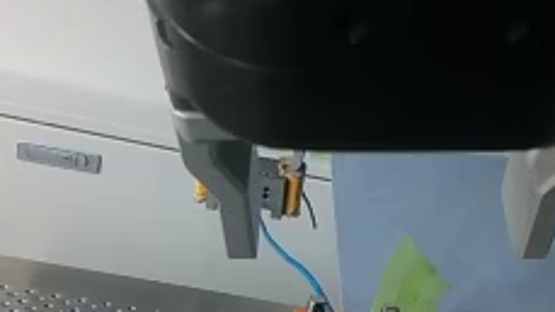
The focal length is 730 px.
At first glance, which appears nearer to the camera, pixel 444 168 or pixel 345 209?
pixel 345 209

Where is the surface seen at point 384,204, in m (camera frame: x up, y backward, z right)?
(-0.067, -1.021, 0.149)

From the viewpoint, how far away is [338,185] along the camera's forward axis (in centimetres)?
105.6

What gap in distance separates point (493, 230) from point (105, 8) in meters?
0.746

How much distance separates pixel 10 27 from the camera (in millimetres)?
1300

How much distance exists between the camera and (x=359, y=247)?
0.920m

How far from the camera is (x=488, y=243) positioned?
0.954 m

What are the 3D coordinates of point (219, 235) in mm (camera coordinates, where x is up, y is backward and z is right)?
(-122, -1125, -89)

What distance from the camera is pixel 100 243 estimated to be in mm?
1127

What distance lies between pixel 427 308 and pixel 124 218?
56.2 cm

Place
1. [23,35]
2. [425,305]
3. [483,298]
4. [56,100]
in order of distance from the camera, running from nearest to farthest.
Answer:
[425,305]
[483,298]
[56,100]
[23,35]

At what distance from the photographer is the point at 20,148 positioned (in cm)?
110.2

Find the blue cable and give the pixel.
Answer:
(287, 257)

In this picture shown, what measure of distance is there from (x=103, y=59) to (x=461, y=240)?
27.62 inches

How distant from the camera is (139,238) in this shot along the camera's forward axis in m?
1.126

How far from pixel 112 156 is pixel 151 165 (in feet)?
0.187

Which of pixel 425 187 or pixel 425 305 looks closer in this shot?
pixel 425 305

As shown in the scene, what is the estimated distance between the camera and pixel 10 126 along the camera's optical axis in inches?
43.15
